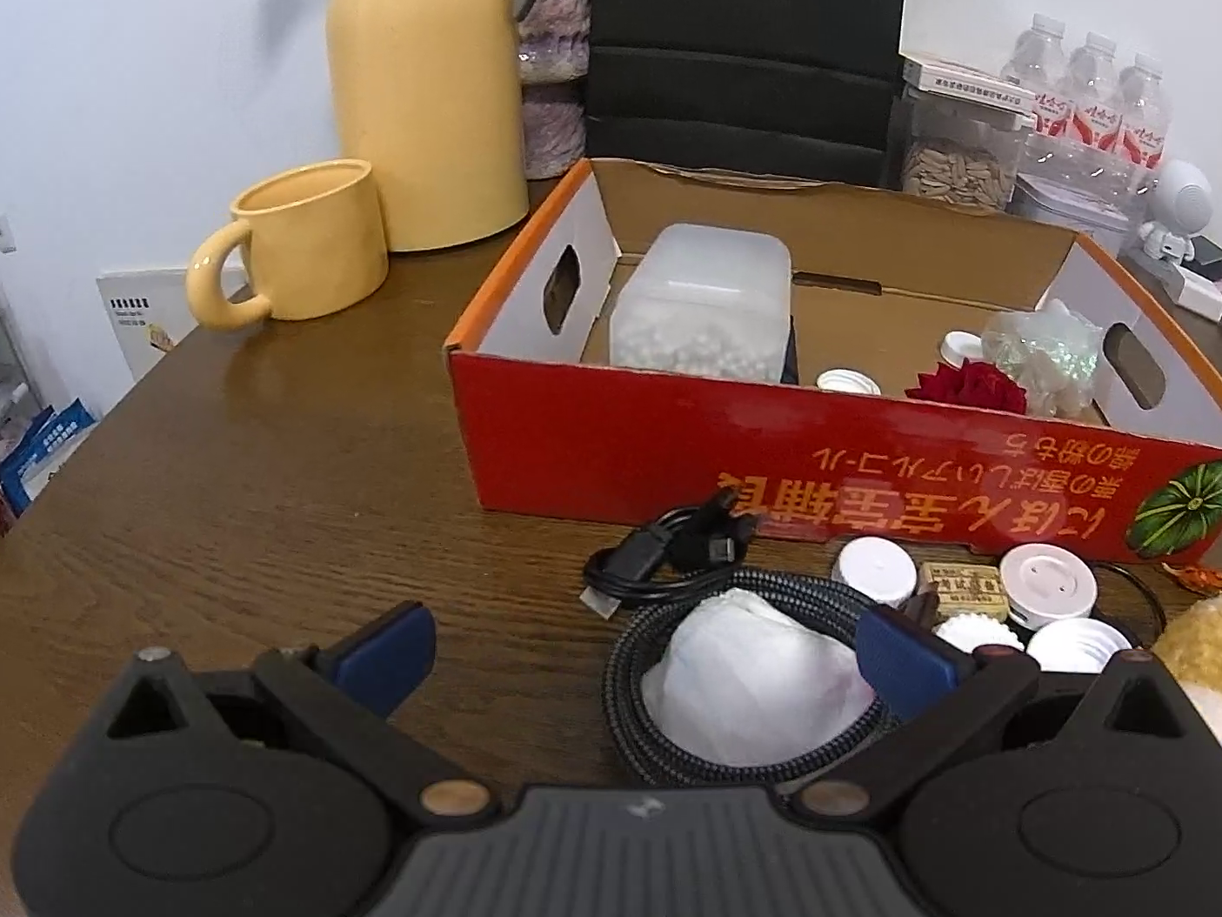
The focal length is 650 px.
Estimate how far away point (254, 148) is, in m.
0.67
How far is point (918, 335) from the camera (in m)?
0.36
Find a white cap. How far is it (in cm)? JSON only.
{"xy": [875, 567], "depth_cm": 21.4}
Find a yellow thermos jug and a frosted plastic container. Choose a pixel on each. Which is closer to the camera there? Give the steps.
Yellow thermos jug: at (421, 14), depth ≈ 32.1 cm
Frosted plastic container: at (706, 300), depth ≈ 23.0 cm
Comparison: 23.0 < 32.1
Closer to the camera: frosted plastic container
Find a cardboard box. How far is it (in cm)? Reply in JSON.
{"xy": [561, 434], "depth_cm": 20.9}
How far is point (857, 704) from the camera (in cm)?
16.8
